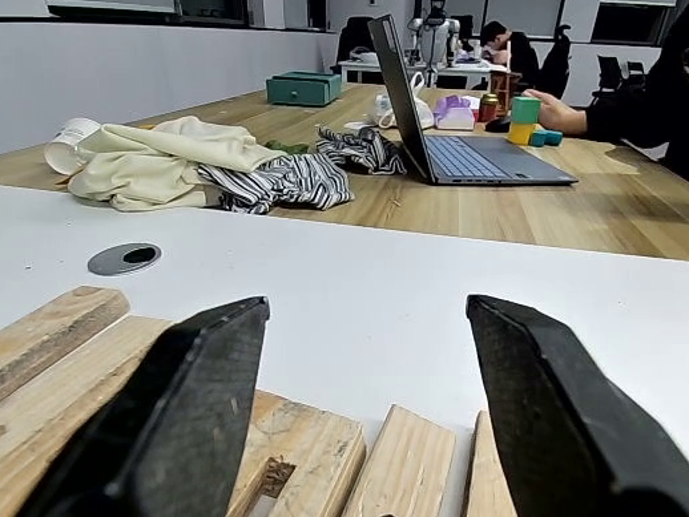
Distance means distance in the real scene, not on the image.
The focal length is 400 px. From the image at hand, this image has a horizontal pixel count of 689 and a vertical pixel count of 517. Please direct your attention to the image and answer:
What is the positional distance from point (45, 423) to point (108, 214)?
1.035 ft

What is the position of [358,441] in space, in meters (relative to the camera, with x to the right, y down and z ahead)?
(0.006, 0.081, 0.172)

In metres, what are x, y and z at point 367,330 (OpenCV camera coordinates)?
(0.017, 0.050, 0.278)

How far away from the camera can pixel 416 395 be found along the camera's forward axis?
0.738 feet

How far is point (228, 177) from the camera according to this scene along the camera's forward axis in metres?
0.502

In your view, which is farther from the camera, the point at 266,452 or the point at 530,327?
the point at 266,452

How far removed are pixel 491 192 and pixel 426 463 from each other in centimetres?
48.4

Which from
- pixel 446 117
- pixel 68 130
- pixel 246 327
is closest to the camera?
pixel 246 327

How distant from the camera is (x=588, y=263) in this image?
365mm

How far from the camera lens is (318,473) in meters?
0.156

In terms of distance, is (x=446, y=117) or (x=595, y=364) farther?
(x=446, y=117)

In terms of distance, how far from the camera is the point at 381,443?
172mm

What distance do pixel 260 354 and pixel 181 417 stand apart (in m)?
0.036

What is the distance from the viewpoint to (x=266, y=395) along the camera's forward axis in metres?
0.196

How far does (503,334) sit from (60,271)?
38.2 centimetres

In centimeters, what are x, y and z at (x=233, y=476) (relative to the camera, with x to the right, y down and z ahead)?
(-2.2, 4.2, 7.6)

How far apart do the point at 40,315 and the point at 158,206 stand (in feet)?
0.770

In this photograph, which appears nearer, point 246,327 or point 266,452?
point 246,327

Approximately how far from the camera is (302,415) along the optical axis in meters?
0.183

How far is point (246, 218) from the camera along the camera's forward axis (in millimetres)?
446

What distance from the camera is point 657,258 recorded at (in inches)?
14.60

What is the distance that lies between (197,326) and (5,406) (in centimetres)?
19.8

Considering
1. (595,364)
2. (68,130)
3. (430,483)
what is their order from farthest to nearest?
(68,130) > (430,483) > (595,364)
